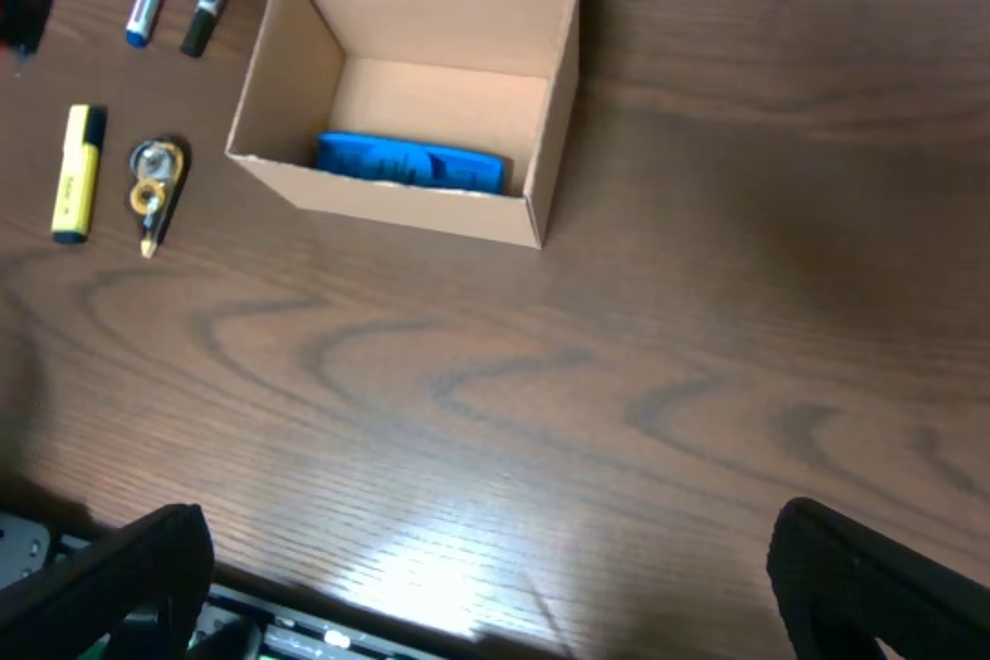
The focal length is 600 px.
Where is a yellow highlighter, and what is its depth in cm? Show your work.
Pixel: (88, 118)
Opposite edges: (67, 242), (89, 106)
Size in pixels = sqrt((89 - 67)^2 + (242 - 106)^2) = 138 px
Real size ≈ 11.4 cm
Depth = focal length * real size / size in pixels = 600 * 11.4 / 138 = 49.6 cm
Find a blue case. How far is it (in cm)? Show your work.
Pixel: (365, 156)
Opposite edges: (319, 151), (505, 175)
Size in pixels = sqrt((505 - 319)^2 + (175 - 151)^2) = 188 px
Real size ≈ 14.1 cm
Depth = focal length * real size / size in pixels = 600 * 14.1 / 188 = 45.0 cm
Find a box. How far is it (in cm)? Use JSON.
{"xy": [439, 72], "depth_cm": 45.5}
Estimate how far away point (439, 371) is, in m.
0.418
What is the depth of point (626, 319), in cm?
40.4
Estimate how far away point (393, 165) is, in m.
0.419
